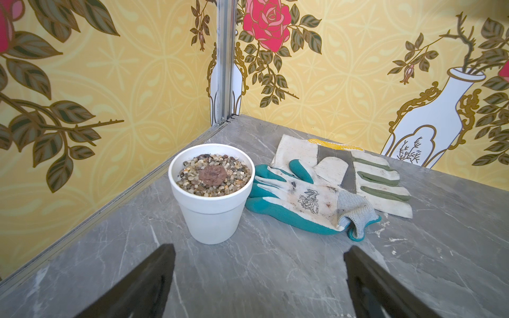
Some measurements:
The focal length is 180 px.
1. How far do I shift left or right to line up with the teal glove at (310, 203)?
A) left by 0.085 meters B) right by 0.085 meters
B
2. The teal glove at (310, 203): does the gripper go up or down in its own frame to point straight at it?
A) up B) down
B
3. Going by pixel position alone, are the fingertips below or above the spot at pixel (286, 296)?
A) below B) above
B
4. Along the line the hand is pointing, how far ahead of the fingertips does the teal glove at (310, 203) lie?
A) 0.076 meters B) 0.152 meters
B
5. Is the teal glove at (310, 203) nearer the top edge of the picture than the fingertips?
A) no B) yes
B
